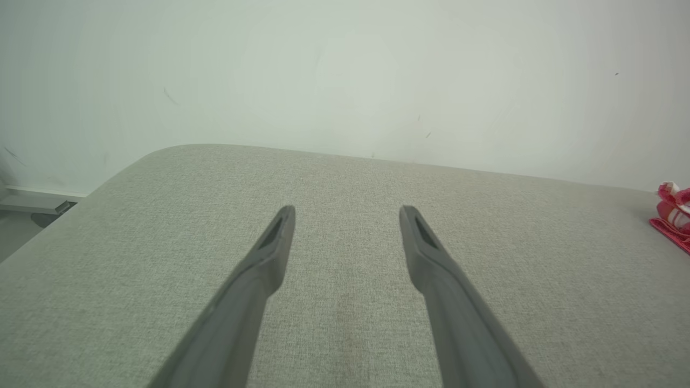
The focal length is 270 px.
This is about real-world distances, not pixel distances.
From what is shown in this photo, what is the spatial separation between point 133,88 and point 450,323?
0.69 metres

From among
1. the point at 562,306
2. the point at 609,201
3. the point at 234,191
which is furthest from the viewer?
the point at 609,201

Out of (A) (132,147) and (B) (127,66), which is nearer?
(B) (127,66)

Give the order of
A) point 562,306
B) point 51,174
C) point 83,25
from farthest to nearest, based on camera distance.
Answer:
1. point 51,174
2. point 83,25
3. point 562,306

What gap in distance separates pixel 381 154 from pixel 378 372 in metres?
0.49

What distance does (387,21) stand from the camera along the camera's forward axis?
48.0 centimetres

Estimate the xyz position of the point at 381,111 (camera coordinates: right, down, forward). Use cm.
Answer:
(8.4, -16.0, 56.1)

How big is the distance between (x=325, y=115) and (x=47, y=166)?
68.2cm

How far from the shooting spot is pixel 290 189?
311 mm

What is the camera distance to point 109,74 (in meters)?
0.51

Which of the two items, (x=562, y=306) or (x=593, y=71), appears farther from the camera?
(x=593, y=71)

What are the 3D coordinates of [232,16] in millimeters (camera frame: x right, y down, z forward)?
(-199, -312, 471)

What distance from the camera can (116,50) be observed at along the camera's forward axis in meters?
0.49

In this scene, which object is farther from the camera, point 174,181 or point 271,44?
point 271,44

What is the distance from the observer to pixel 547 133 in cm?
59.0

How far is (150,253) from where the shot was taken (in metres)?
0.22

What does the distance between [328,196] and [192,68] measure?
0.42 meters

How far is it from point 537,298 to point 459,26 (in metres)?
0.48

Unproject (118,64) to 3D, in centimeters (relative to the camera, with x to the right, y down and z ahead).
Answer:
(-44.2, -24.2, 50.2)

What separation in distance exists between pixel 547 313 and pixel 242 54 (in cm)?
58.7

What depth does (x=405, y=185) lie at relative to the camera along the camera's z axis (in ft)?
1.15

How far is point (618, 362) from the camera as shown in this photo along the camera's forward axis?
17.7cm

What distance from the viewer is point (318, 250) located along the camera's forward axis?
23.5 centimetres
